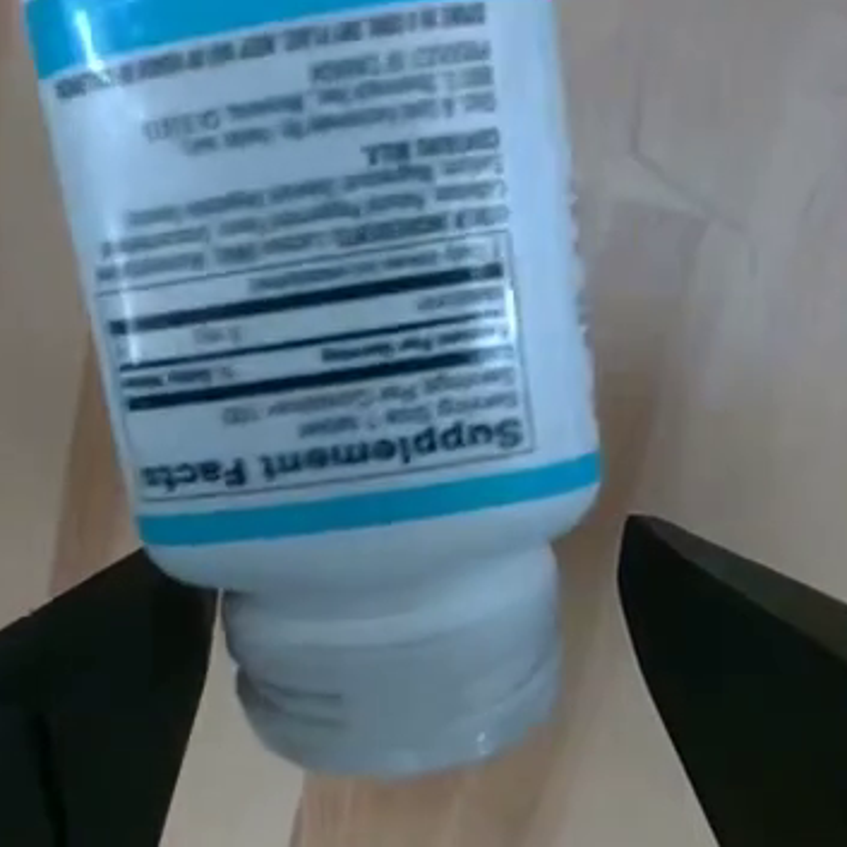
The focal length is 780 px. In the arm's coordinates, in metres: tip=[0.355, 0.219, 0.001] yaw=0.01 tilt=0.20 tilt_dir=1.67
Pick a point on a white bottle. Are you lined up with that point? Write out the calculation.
White bottle: at (310, 152)
Where the gripper would land: (424, 554)
Gap right in the picture ~ -0.014 m
Gap up in the picture ~ 0.048 m
Picture right, in the arm's axes = (cos(yaw), sin(yaw)) = (cos(0.01), sin(0.01)) = (1.000, 0.010)
Picture up, in the arm's axes = (-sin(yaw), cos(yaw)) = (-0.010, 1.000)
Move = gap right * picture right + gap up * picture up = -0.014 * (1.000, 0.010) + 0.048 * (-0.010, 1.000) = (-0.014, 0.048) m
New position = tip + move = (0.355, 0.219) + (-0.014, 0.048) = (0.341, 0.267) m
Distance to move = sqrt((-0.014)**2 + 0.048**2) = 0.050 m
Lined up (within 0.02 m)? 0.050 >= 0.02, so no
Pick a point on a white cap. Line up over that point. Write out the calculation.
White cap: at (401, 677)
Where the gripper would land: (424, 554)
Gap right in the picture ~ -0.005 m
Gap up in the picture ~ -0.001 m
Picture right, in the arm's axes = (cos(yaw), sin(yaw)) = (cos(0.01), sin(0.01)) = (1.000, 0.010)
Picture up, in the arm's axes = (-sin(yaw), cos(yaw)) = (-0.010, 1.000)
Move = gap right * picture right + gap up * picture up = -0.005 * (1.000, 0.010) + (-0.001) * (-0.010, 1.000) = (-0.005, -0.001) m
New position = tip + move = (0.355, 0.219) + (-0.005, -0.001) = (0.350, 0.218) m
Distance to move = sqrt((-0.005)**2 + (-0.001)**2) = 0.005 m
Lined up before moving (within 0.02 m)? 0.005 < 0.02, so yes
